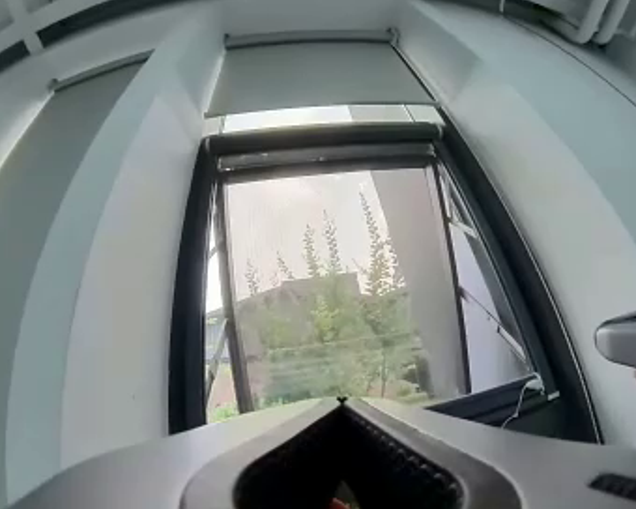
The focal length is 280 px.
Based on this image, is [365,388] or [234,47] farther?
[234,47]

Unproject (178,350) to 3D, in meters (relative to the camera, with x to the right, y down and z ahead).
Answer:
(-0.254, 0.172, 0.475)

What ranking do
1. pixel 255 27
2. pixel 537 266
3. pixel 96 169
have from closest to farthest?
pixel 96 169, pixel 537 266, pixel 255 27

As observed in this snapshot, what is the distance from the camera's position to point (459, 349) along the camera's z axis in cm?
79.6

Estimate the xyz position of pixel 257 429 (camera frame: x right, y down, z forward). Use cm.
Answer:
(-2.1, 5.7, 8.3)

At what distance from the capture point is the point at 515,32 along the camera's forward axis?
0.807m

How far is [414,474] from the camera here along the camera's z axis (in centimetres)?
6.6

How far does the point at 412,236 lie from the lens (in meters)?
0.837

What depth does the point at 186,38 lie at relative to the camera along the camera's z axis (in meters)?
0.624

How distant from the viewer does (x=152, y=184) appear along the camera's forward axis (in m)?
0.457

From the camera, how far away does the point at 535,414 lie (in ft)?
1.326

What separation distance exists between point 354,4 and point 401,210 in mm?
922

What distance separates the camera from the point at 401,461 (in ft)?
0.233

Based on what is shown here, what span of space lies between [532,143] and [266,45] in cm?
107.8

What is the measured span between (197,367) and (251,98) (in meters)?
0.755

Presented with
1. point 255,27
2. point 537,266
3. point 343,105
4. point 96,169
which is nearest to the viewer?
point 96,169

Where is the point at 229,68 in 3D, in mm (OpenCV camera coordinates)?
(-340, -688, 929)

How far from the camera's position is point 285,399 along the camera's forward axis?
76.8 cm

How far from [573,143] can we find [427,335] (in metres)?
0.640

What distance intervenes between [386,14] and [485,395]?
4.668 ft

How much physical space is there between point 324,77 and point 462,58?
17.65 inches

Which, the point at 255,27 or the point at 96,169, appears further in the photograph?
the point at 255,27

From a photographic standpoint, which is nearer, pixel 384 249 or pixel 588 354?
pixel 588 354
